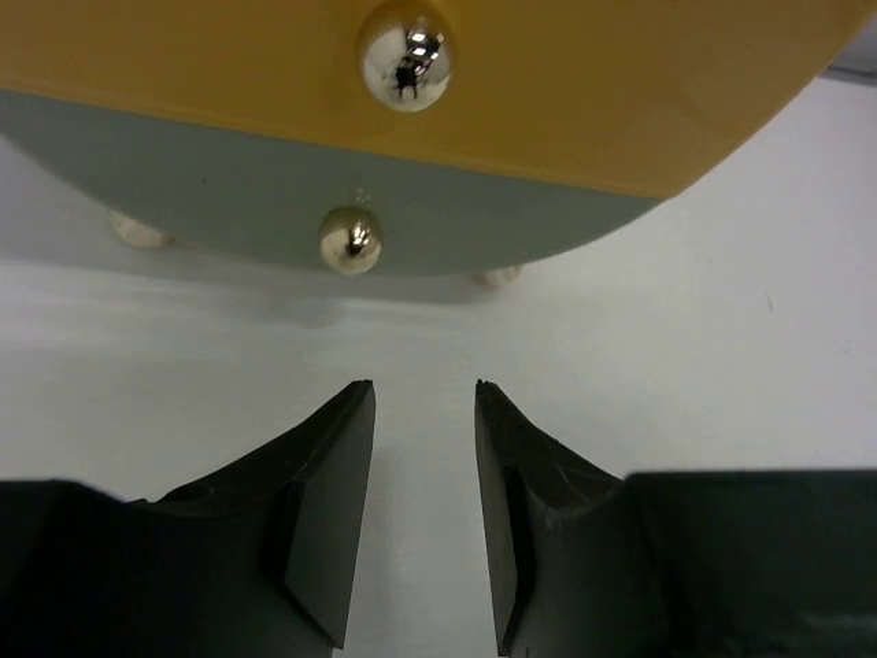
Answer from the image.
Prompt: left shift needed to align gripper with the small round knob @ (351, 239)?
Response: Yes.

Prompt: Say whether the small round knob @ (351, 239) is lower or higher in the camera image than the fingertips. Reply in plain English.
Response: The small round knob @ (351, 239) is higher in the camera image.

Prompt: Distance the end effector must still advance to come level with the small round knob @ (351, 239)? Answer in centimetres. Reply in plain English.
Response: Only counting the approach direction, the small round knob @ (351, 239) is forward of the fingertip plane by 6.3 cm.

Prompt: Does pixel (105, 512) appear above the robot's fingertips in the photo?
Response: No.

